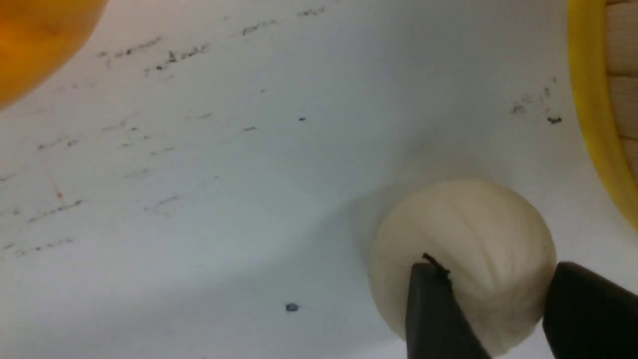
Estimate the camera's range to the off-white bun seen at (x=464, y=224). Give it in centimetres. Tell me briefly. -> The off-white bun seen at (x=464, y=224) appears at a camera distance of 11.9 cm.
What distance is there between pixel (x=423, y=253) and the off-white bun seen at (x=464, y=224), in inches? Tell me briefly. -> Straight-line distance, pixel (x=423, y=253) to the off-white bun seen at (x=464, y=224): 0.5 in.
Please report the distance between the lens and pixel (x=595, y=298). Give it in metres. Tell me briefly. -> The range from the camera to pixel (x=595, y=298) is 0.098 m.
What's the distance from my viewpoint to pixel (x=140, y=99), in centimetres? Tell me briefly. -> The camera is separated from pixel (x=140, y=99) by 13.5 cm.
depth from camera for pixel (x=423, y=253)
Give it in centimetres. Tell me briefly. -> The camera is separated from pixel (x=423, y=253) by 12.1 cm.
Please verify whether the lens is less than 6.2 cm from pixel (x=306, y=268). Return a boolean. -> False
